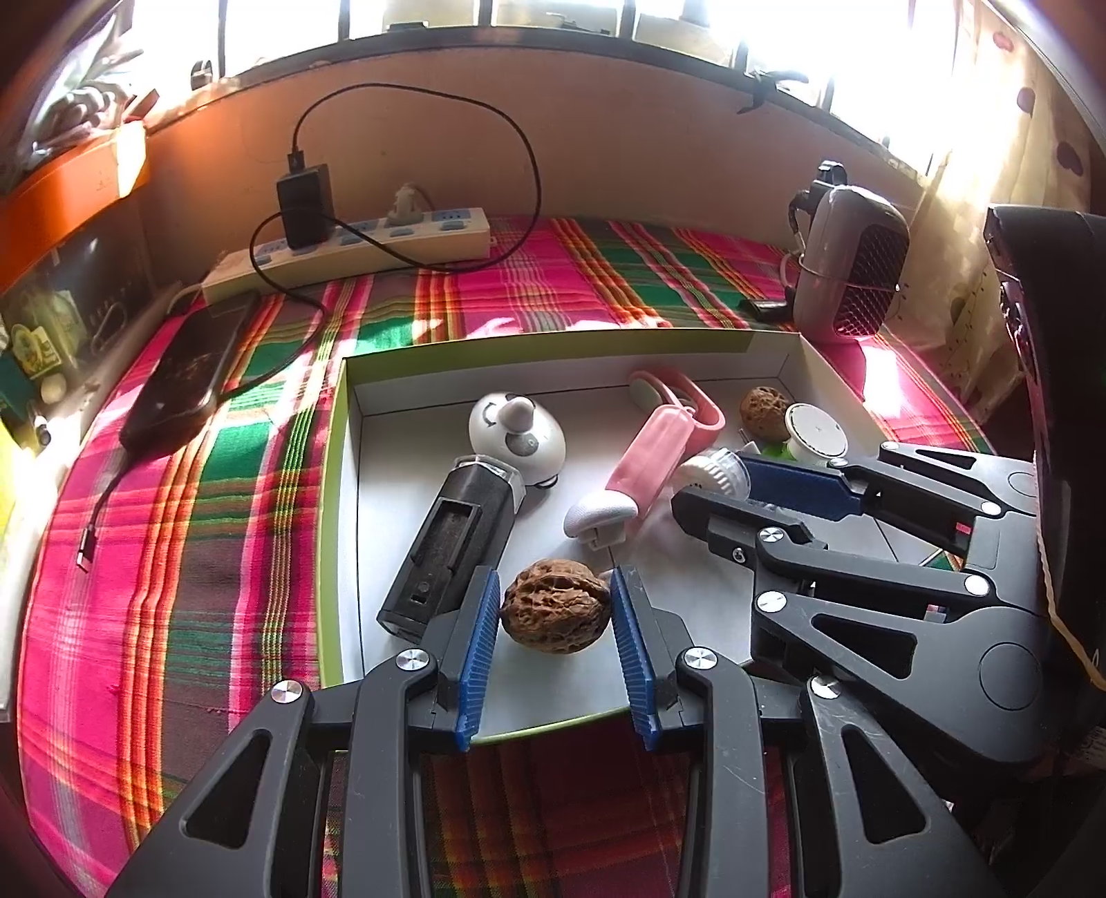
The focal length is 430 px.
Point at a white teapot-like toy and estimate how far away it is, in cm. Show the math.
Pixel: (512, 428)
Opposite edges: (473, 407), (562, 463)
Apparent span = √((562 - 473)² + (463 - 407)²) = 105 px
True span ≈ 4.1 cm
Distance from the camera = focal length × true span / apparent span = 430 × 4.1 / 105 = 16.8 cm
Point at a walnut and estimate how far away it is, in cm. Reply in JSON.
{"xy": [554, 609], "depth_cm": 10.4}
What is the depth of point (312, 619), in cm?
12.6
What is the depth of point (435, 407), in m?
0.19
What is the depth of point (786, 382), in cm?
22.7
